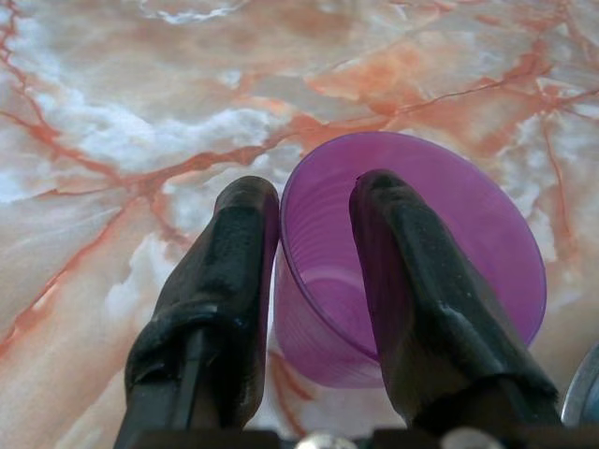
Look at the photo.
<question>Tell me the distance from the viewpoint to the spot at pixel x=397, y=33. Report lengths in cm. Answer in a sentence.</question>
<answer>The camera is 36.7 centimeters from the spot at pixel x=397, y=33.</answer>
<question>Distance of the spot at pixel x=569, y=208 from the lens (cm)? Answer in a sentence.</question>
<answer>It's roughly 24.6 centimeters from the lens.</answer>
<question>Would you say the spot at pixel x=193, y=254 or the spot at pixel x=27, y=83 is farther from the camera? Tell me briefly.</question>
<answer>Looks like the spot at pixel x=27, y=83.</answer>
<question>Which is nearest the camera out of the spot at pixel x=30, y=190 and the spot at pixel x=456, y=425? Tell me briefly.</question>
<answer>The spot at pixel x=456, y=425, by the look of it.</answer>
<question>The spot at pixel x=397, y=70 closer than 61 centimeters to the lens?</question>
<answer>Yes</answer>
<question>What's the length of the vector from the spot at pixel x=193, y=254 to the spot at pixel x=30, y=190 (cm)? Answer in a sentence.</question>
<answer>It comes to 18.9 centimeters.</answer>
